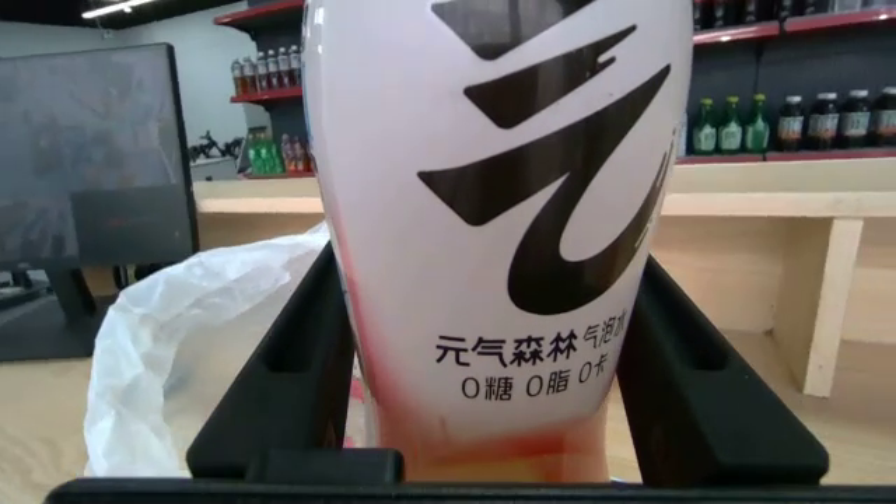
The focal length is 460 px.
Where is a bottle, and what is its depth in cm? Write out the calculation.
Location: (791, 111)
Edges: (790, 95), (790, 150)
Apparent size = 150 - 95 = 55 px
True size ≈ 19.4 cm
Depth = focal length * true size / apparent size = 460 * 19.4 / 55 = 162.3 cm
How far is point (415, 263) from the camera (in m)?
0.069
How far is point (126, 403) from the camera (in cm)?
35.0
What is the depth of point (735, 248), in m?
0.459
